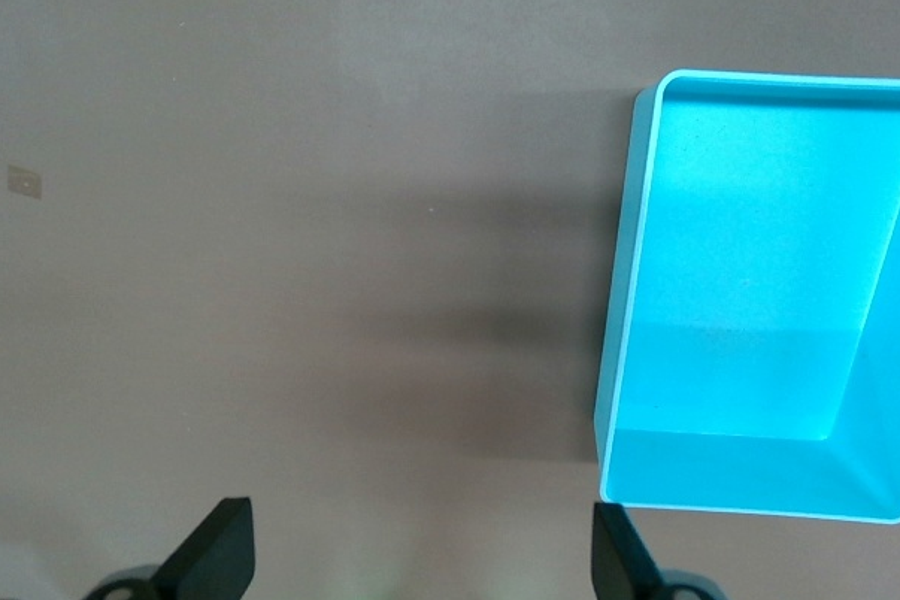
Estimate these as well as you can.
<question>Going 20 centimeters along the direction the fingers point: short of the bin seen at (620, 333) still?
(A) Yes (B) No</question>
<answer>A</answer>
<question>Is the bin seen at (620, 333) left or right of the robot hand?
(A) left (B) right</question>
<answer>B</answer>
